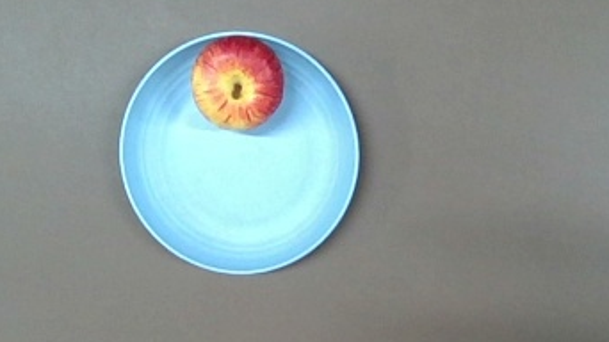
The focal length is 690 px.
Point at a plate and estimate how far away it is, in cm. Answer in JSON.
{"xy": [234, 200], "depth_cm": 59.2}
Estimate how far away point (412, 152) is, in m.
0.59
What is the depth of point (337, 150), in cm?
57.8
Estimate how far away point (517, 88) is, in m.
0.58
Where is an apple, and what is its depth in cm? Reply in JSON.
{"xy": [237, 73], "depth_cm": 52.6}
